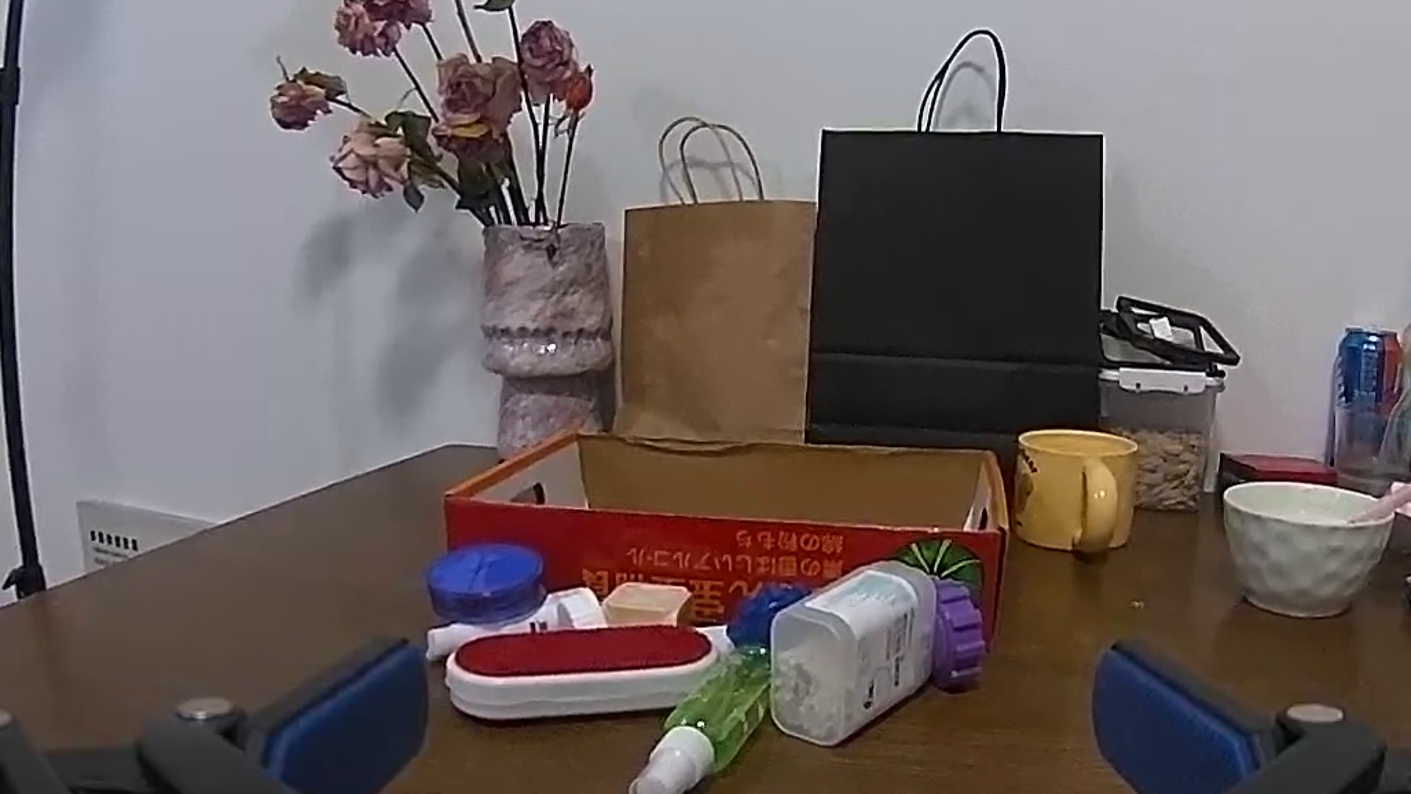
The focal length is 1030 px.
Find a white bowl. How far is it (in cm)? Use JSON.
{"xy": [1300, 553], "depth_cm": 55.8}
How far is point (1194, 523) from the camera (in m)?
0.808
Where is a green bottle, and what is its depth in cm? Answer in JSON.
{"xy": [719, 714], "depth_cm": 42.1}
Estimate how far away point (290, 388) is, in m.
1.206
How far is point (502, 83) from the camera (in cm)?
86.0
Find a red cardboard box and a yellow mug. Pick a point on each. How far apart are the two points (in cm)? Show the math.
Red cardboard box: pixel (773, 491), depth ≈ 78.2 cm
Yellow mug: pixel (1072, 479), depth ≈ 72.4 cm
Difference in the image plane ≈ 21.8 cm
Depth difference = 78.2 − 72.4 = 5.8 cm
Total distance = √(difference in the image plane² + depth difference²) = √(21.8² + 5.8²) = 22.6 cm
